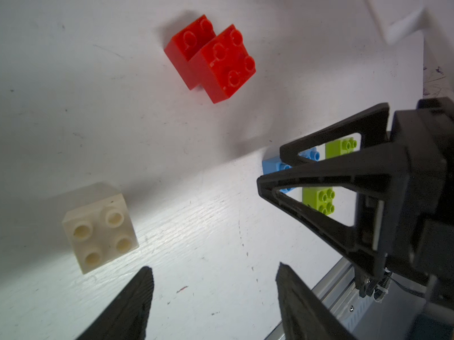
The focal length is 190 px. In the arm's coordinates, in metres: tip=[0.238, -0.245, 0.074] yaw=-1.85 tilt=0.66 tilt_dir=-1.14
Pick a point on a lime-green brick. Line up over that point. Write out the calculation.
Lime-green brick: pixel (319, 196)
Spot straight below the gripper: (176, 231)
Error right in the picture ≈ 0.163 m
Error up in the picture ≈ 0.012 m
Picture right, in the arm's axes = (cos(yaw), sin(yaw)) = (cos(-1.85), sin(-1.85)) = (-0.276, -0.961)
Picture up, in the arm's axes = (-sin(yaw), cos(yaw)) = (0.961, -0.276)
Move = error right × picture right + error up × picture up = 0.163 × (-0.276, -0.961) + 0.012 × (0.961, -0.276) = (-0.033, -0.160) m
Target = tip + move = (0.238, -0.245) + (-0.033, -0.160) = (0.205, -0.405) m
Length of the move = √((-0.033)² + (-0.160)²) = 0.163 m
Lined up already (within 0.02 m)? 0.163 ≥ 0.02, so no
